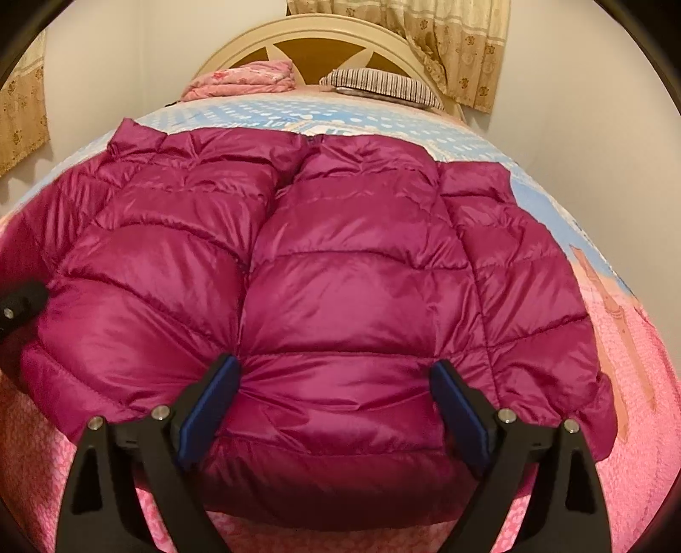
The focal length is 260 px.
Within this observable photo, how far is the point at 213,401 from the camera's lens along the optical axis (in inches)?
3.03

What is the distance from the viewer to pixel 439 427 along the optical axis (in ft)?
0.291

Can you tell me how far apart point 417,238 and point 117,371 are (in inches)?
6.22

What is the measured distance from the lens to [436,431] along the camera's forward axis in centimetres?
8.7

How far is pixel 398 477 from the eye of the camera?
73mm

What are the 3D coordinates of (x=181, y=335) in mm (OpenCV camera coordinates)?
(-66, 20, 98)

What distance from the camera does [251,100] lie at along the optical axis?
72.8cm

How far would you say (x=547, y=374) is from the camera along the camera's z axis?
0.089 meters

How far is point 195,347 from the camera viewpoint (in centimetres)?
10.0

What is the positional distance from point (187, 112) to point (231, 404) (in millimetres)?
944

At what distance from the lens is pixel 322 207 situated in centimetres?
14.1

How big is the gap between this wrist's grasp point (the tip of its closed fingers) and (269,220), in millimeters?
86

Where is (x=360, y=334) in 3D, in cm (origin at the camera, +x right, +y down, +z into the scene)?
(1.1, 1.8, 10.3)

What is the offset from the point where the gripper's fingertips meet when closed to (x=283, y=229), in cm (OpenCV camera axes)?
(-2.7, -6.8, 0.4)

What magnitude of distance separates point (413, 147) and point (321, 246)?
13.5 centimetres

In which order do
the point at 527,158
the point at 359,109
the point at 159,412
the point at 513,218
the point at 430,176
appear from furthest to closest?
the point at 527,158 → the point at 359,109 → the point at 430,176 → the point at 513,218 → the point at 159,412

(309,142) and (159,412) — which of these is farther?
(309,142)

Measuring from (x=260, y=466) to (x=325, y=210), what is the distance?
12.6 cm

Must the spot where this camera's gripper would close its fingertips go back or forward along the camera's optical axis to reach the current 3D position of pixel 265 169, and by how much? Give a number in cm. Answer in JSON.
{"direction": "forward", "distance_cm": 3.7}

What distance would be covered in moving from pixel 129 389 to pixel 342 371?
90 millimetres

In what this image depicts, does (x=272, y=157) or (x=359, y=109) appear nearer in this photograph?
(x=272, y=157)

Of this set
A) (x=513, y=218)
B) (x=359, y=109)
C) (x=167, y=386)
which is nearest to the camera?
(x=167, y=386)

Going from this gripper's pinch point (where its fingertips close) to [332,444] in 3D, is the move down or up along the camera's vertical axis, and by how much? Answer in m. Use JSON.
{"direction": "down", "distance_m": 0.020}

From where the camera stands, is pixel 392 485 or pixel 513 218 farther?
pixel 513 218

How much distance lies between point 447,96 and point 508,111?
49.7 cm

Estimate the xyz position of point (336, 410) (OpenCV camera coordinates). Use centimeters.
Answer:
(0.1, 4.5, 8.9)

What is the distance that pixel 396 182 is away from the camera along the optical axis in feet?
0.521
